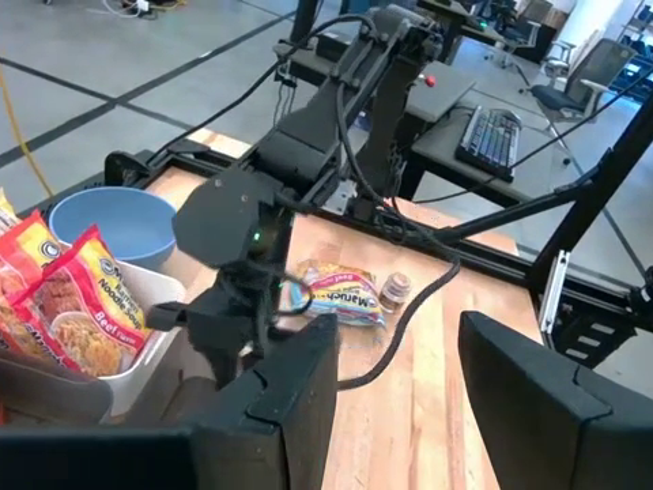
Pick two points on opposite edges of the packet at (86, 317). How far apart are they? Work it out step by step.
True span ≈ 9.4 cm
Endpoints: (50, 350), (123, 285)
Apparent span = √((123 − 50)² + (350 − 285)²) = 98 px
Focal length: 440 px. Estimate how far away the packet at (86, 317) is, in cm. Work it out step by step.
Depth = focal length × true span ÷ apparent span = 440 × 9.4 ÷ 98 = 42.2 cm
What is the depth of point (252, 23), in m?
4.67
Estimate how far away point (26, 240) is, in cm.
43.5
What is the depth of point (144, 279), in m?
0.49
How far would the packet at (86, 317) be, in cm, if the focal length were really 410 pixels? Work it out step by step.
Depth = focal length × true span ÷ apparent span = 410 × 9.4 ÷ 98 = 39.3 cm
